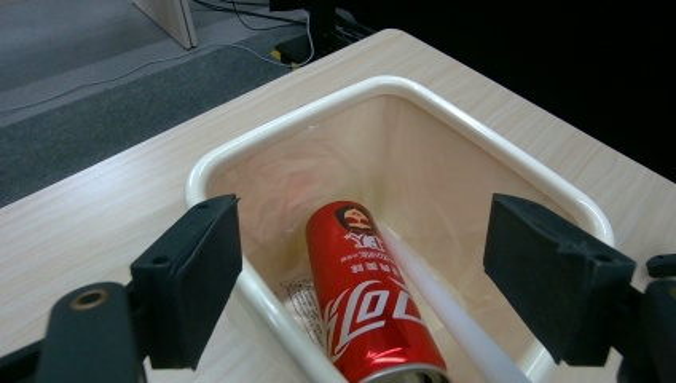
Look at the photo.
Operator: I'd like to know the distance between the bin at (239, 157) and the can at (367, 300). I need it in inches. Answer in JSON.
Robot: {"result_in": 3.8}
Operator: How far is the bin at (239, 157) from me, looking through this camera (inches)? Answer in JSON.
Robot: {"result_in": 6.7}
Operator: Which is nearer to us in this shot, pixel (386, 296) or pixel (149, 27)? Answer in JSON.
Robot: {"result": "pixel (386, 296)"}
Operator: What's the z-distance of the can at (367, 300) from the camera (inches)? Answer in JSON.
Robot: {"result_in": 7.1}
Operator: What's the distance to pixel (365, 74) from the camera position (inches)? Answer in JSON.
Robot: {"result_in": 18.4}
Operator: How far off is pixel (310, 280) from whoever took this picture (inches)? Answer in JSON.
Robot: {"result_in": 10.8}
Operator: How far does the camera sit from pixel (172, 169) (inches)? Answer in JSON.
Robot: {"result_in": 13.5}
